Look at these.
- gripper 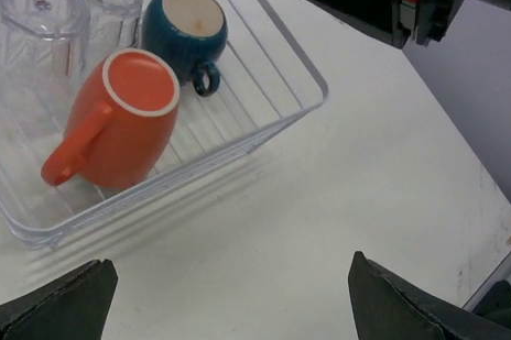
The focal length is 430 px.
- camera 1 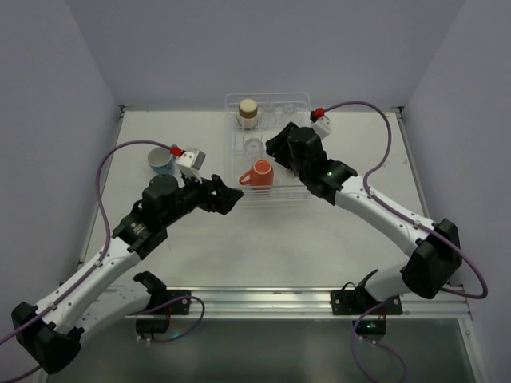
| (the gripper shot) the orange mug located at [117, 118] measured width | 7.0 cm |
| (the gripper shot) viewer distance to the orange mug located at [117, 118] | 29.1 cm |
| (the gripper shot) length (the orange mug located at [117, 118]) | 10.6 cm |
